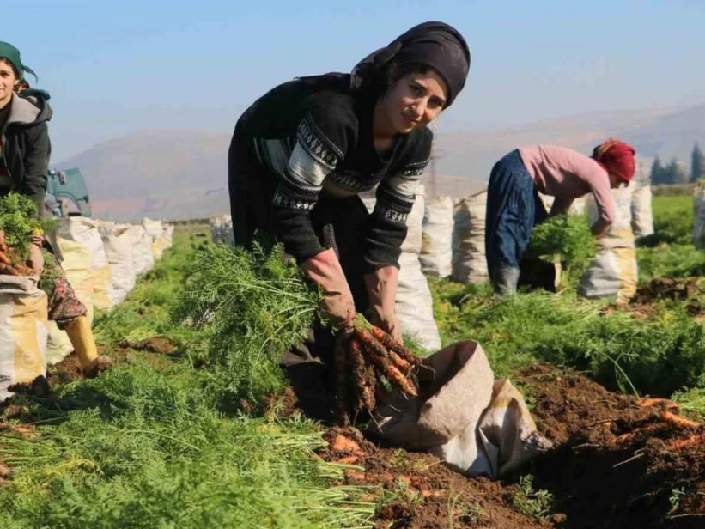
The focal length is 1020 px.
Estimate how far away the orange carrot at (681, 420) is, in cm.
415.2
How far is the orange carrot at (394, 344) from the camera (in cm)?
434.4
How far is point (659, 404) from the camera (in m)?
4.758
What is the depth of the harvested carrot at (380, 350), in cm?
427.0
